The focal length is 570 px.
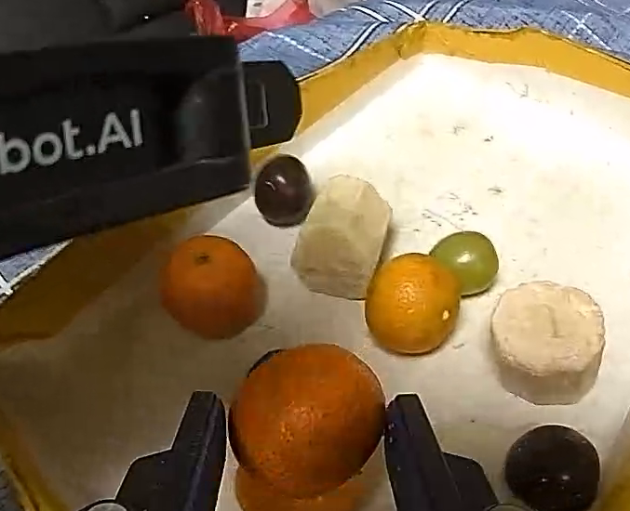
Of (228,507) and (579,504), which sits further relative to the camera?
(228,507)

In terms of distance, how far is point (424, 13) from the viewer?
14.03 inches

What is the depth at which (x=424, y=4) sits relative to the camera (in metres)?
0.362

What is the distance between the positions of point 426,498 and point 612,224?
7.49 inches

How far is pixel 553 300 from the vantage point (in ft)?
0.555

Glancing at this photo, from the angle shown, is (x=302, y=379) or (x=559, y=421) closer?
(x=302, y=379)

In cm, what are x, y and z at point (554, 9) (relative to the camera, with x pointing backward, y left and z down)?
(-34.6, -16.7, -17.1)

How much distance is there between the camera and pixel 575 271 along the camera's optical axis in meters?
0.212

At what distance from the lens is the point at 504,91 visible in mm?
293

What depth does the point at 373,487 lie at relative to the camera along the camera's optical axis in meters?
0.161

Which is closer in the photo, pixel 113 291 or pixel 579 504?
pixel 579 504

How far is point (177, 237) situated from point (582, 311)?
15.7 centimetres

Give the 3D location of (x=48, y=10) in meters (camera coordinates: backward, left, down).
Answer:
(-0.789, 0.427, -0.397)

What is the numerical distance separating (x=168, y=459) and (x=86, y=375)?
12.0cm

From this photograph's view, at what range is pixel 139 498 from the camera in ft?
0.268

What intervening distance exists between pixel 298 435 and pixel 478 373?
9.9 cm

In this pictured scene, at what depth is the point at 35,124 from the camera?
1.95 inches

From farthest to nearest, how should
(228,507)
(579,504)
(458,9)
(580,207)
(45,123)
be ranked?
(458,9), (580,207), (228,507), (579,504), (45,123)

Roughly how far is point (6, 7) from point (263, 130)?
87.5 centimetres

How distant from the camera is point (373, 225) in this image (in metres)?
0.207

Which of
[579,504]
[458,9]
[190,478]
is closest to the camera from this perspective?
[190,478]

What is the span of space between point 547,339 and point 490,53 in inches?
7.48

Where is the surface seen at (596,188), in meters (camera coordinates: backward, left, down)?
(-0.244, -0.132, -0.032)
